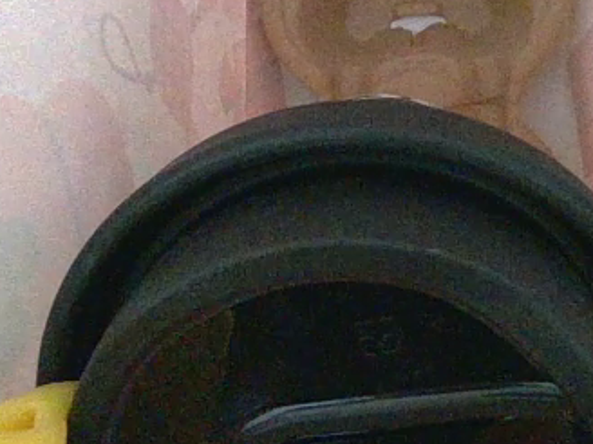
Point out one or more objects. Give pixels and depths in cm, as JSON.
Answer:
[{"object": "takeout coffee", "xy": [360, 354], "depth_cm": 8.1}]

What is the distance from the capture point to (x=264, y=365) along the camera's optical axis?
83mm

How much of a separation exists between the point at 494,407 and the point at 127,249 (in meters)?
0.047

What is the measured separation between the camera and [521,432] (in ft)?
0.267

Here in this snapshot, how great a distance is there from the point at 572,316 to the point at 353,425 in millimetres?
27

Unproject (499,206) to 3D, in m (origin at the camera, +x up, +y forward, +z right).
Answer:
(0.002, 0.082, 0.024)

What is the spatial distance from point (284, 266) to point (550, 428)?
0.037 metres

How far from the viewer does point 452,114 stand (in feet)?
0.282

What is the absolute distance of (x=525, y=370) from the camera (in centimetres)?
7.6

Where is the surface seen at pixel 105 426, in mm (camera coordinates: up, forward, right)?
(-22, 81, -21)

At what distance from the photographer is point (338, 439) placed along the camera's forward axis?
0.283 feet

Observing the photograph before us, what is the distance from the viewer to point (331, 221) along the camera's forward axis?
7.3cm

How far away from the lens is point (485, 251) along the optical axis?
72mm

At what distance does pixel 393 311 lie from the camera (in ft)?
0.256
